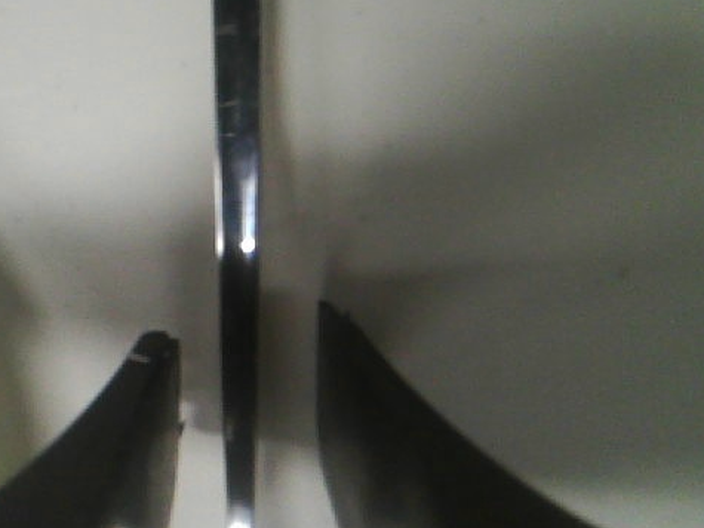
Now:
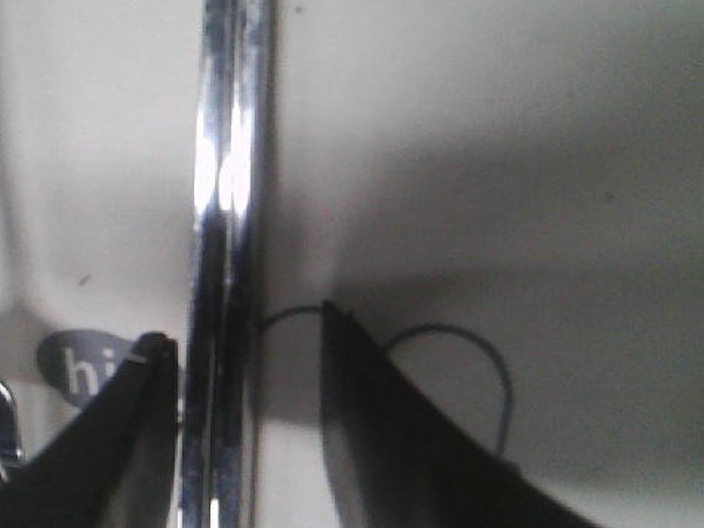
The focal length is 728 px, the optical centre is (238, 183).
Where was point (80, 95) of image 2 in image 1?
hidden
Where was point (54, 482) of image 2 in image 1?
on the gripper
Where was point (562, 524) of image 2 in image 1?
on the gripper
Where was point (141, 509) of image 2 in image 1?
on the gripper
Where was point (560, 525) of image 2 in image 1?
on the gripper
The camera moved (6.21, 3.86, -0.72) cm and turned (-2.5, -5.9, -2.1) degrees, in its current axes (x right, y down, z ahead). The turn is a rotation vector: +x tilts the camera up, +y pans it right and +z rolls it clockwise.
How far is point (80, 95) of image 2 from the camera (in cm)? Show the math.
In image 1: hidden, so can't triangulate
Depth by eye: about 12.9 cm
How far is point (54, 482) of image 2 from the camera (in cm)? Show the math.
In image 1: it moves with the camera, so can't triangulate
Depth by eye: about 7.3 cm
